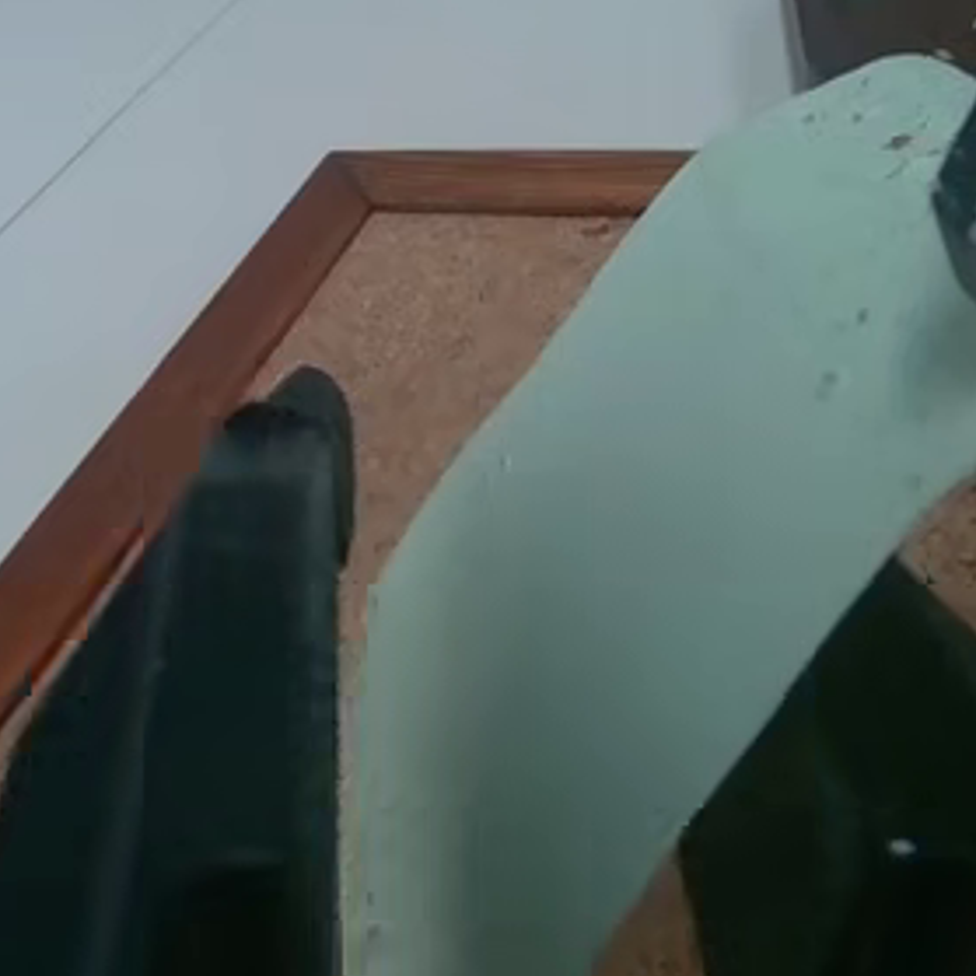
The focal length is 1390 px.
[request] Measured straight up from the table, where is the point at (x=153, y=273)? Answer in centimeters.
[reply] Its height is 0.0 centimeters.
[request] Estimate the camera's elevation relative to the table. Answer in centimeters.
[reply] The camera is at 14.6 centimeters.
